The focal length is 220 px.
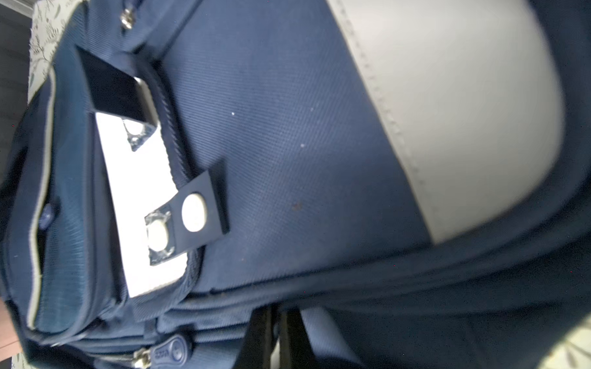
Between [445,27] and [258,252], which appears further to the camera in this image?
[258,252]

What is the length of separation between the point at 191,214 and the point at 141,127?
0.056 metres

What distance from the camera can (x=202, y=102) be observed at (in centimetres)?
10.1

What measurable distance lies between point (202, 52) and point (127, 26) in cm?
7.8

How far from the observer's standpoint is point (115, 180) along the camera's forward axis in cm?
12.7

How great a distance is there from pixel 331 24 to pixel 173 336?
15.2 centimetres

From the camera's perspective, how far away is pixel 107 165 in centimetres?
12.9

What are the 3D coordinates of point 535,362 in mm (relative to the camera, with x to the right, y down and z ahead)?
(70, 49, 73)

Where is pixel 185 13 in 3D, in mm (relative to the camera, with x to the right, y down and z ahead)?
(-56, -81, 105)

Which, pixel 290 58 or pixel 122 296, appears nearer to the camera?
pixel 290 58

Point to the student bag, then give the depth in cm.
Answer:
[280,149], 8.1 cm

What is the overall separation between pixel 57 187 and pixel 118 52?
11.5cm

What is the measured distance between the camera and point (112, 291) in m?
0.134

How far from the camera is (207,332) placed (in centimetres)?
11.0

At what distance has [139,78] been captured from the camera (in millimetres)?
116

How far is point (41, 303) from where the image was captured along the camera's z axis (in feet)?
0.488

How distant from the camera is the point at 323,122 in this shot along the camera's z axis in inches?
2.86

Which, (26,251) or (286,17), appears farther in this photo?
(26,251)
